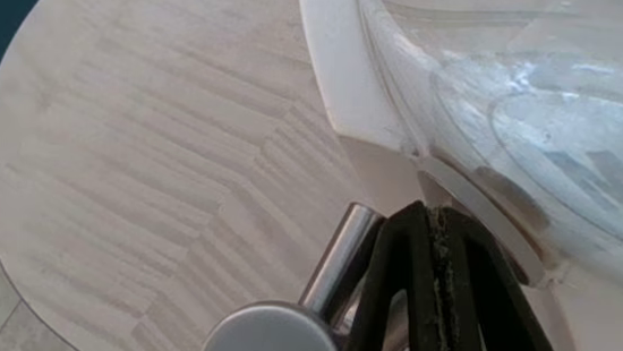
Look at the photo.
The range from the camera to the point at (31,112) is forty-nine centimetres.
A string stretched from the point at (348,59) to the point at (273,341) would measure seven centimetres.
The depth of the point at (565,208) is fourteen centimetres.
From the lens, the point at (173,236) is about forty-three centimetres away.
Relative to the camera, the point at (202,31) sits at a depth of forty-seven centimetres.
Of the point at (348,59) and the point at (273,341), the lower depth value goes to the point at (273,341).
